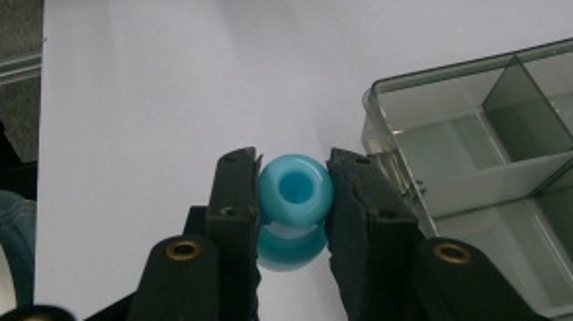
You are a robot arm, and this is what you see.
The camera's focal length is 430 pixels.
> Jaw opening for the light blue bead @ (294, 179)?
15 millimeters
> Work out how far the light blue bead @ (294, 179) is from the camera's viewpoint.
83 millimeters
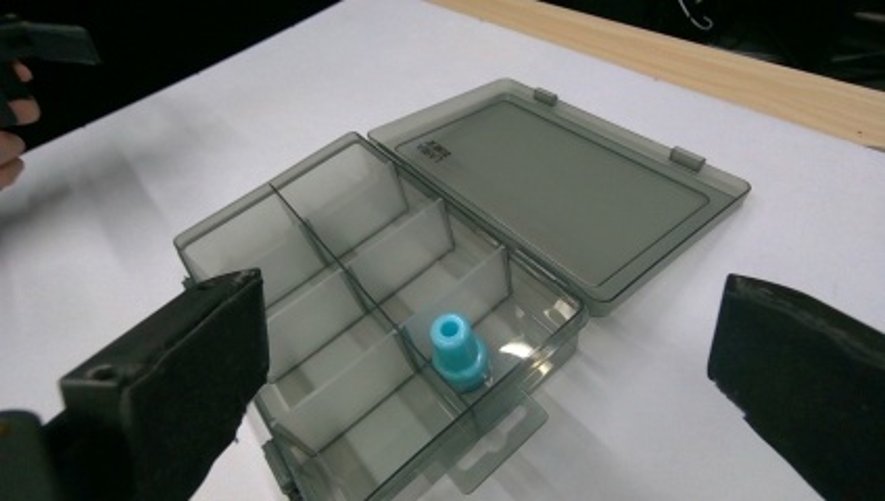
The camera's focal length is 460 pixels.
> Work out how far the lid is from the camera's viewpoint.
272 millimeters
